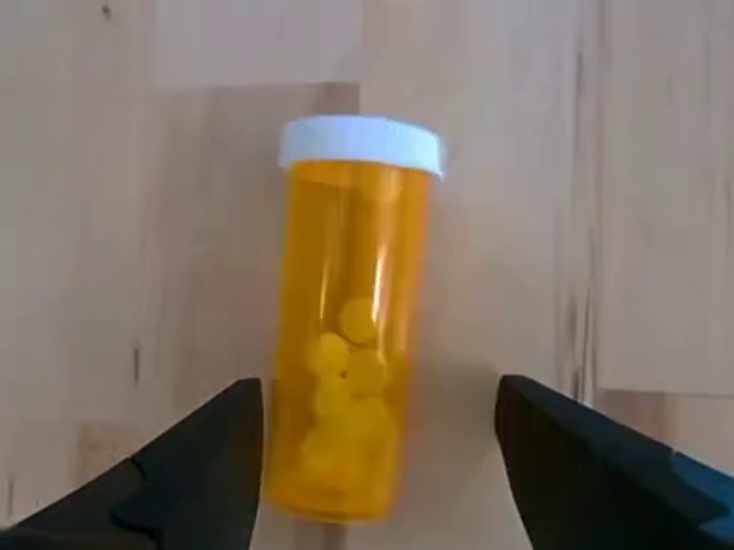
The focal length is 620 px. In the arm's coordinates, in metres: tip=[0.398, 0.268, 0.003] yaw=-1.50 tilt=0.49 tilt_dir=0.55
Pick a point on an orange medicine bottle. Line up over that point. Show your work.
Orange medicine bottle: pixel (348, 315)
Where the gripper would land: (393, 400)
Gap right in the picture ≈ -0.006 m
Gap up in the picture ≈ 0.014 m
Picture right, in the arm's axes = (cos(yaw), sin(yaw)) = (cos(-1.50), sin(-1.50)) = (0.071, -0.997)
Picture up, in the arm's axes = (-sin(yaw), cos(yaw)) = (0.997, 0.071)
Move = gap right × picture right + gap up × picture up = -0.006 × (0.071, -0.997) + 0.014 × (0.997, 0.071) = (0.014, 0.007) m
New position = tip + move = (0.398, 0.268) + (0.014, 0.007) = (0.412, 0.275) m
Distance to move = √(0.014² + 0.007²) = 0.016 m
Lined up before moving (within 0.02 m)? 0.016 < 0.02, so yes
